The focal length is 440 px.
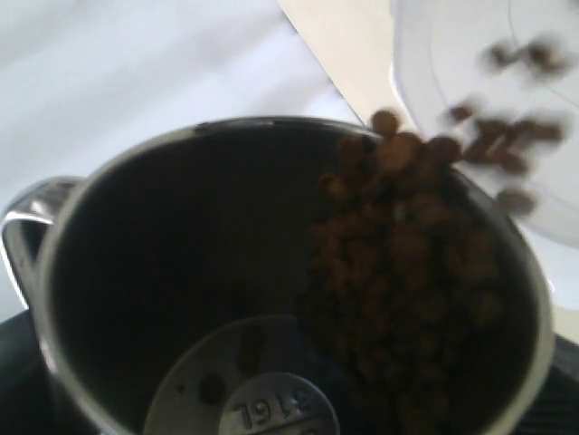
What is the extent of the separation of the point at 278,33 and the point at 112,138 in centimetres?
23.2

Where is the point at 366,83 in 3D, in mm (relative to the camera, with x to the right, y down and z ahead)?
(84, -120, 472)

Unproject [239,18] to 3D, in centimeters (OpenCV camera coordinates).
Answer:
(-5.9, -21.7, 54.6)

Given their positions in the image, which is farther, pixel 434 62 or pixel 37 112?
pixel 37 112

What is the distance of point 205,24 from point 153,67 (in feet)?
0.271

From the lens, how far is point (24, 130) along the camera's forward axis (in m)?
0.495

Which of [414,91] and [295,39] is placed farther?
[295,39]

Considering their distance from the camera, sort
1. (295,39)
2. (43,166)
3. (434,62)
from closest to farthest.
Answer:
1. (434,62)
2. (43,166)
3. (295,39)

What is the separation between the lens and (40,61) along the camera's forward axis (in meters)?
0.513

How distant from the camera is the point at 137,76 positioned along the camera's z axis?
0.521 metres

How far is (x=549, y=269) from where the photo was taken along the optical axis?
39.1cm

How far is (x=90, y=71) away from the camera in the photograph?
517mm

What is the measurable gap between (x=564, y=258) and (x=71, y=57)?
0.542m

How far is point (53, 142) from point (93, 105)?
5.9cm

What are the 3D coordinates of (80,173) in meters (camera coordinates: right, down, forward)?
(-0.227, -0.026, 0.491)

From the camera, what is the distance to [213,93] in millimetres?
524

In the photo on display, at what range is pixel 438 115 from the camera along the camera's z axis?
0.124m

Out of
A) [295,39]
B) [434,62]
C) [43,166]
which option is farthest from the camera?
[295,39]

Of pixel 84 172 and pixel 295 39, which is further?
pixel 295 39

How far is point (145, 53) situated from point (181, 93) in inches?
2.55

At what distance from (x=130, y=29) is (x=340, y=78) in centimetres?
25.5

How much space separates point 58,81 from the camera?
0.511 m

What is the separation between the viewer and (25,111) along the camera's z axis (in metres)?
0.500
